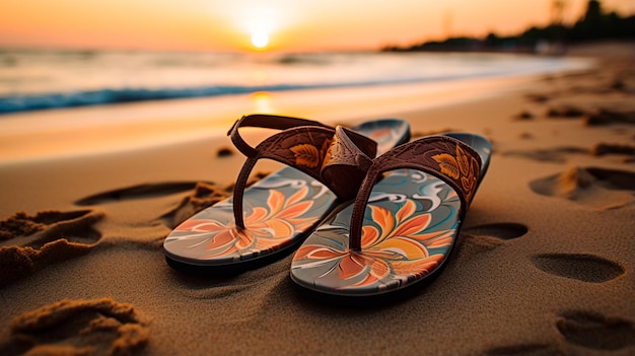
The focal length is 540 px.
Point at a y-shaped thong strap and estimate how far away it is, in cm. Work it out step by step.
Position in the image: (423, 159)
Endpoints: (360, 190), (478, 155)
Span in the image = √((478 - 360)² + (190 - 155)²) = 123 px
Physical span ≈ 7.7 cm
Depth = focal length · physical span / span in the image = 540 · 7.7 / 123 = 33.8 cm
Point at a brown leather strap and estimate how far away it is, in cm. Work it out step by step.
Position in the image: (288, 150)
Endpoints: (247, 159), (372, 140)
Span in the image = √((372 - 247)² + (159 - 140)²) = 126 px
Physical span ≈ 9.6 cm
Depth = focal length · physical span / span in the image = 540 · 9.6 / 126 = 41.1 cm
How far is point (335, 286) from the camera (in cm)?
29.8
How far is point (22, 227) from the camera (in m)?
0.406
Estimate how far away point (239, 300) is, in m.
0.317
